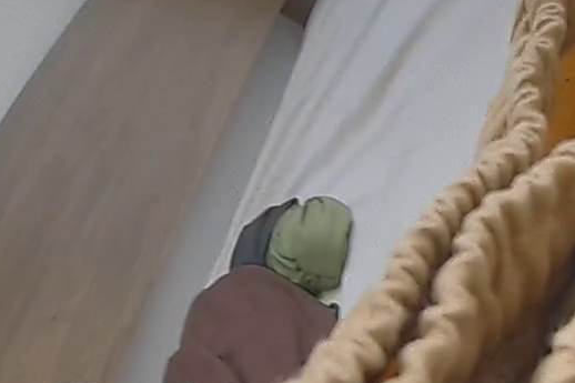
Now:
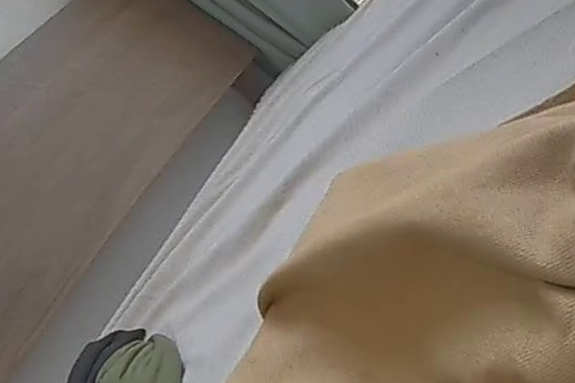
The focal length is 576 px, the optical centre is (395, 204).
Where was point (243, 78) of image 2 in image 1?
[289, 1]
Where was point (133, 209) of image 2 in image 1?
[222, 131]
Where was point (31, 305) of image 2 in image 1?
[153, 230]
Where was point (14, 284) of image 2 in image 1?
[134, 215]
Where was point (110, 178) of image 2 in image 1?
[195, 107]
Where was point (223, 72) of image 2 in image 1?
out of view
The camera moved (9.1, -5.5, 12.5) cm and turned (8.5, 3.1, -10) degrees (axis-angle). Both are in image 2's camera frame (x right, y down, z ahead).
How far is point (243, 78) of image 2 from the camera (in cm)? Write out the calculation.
In image 1: (289, 1)
Lens distortion: too large to triangulate
Depth by eye ≈ 133.5 cm
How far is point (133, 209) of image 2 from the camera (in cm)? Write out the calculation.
In image 1: (222, 131)
Lens distortion: too large to triangulate
Depth by eye ≈ 104.2 cm
